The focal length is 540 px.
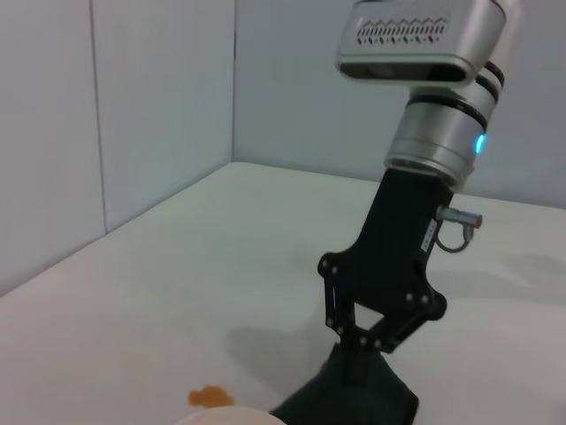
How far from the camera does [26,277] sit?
1.809 feet

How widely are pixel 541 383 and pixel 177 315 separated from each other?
321 mm

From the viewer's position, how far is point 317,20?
868 mm

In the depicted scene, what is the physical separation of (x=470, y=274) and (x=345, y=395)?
33.7cm

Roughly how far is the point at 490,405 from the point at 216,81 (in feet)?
2.100

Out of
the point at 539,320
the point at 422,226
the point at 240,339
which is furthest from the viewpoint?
the point at 539,320

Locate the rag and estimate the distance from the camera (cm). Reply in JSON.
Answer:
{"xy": [354, 399], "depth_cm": 34.3}

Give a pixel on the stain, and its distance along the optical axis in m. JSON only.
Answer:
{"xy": [210, 397], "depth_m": 0.409}

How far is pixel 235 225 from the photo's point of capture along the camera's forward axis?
71.8cm

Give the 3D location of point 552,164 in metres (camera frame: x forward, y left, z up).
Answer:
(0.846, -0.427, 0.079)

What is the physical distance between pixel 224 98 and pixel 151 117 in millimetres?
228

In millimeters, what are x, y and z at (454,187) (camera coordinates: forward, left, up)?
(354, -115, 18)

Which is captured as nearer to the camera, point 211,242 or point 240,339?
point 240,339

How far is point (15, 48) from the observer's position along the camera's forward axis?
1.583 ft

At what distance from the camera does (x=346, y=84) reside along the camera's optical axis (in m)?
0.889

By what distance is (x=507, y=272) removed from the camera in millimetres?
637

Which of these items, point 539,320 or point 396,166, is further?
point 539,320

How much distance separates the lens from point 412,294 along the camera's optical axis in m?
0.338

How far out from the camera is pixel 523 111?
83.2 centimetres
